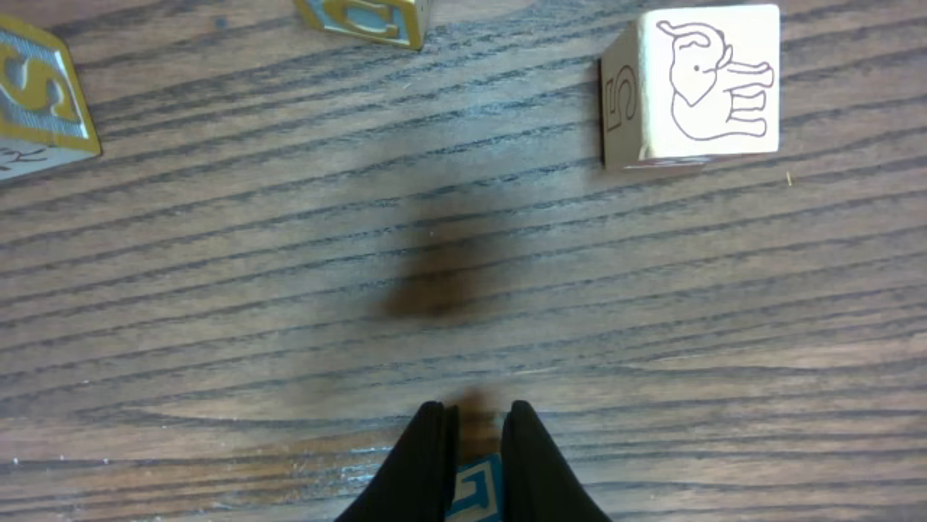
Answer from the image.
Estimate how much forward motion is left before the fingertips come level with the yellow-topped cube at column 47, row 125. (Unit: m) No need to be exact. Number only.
0.04
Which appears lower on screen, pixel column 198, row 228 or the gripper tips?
the gripper tips
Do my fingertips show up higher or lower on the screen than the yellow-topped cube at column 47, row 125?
lower
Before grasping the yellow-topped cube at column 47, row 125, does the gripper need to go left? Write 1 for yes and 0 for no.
1
